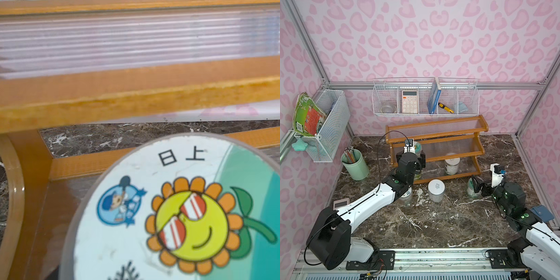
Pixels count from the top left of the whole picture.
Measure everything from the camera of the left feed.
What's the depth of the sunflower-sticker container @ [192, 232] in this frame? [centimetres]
6.9 cm.
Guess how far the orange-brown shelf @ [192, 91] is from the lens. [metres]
0.074 m.
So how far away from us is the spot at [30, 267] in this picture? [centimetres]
18.7 cm.
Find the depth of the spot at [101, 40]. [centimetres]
10.9 cm.
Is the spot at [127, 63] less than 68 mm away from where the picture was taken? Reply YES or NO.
NO.
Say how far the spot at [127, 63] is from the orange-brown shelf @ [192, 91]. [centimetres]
3.0 cm.
